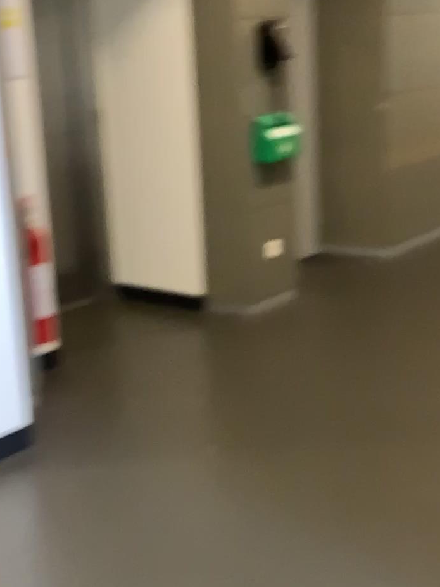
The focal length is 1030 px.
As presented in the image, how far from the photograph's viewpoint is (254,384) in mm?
4599

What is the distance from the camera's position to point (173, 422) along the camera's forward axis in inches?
166

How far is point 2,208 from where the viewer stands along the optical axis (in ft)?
13.3

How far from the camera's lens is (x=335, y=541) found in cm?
316

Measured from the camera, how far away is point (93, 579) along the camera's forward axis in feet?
9.91

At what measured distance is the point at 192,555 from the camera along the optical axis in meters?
3.12
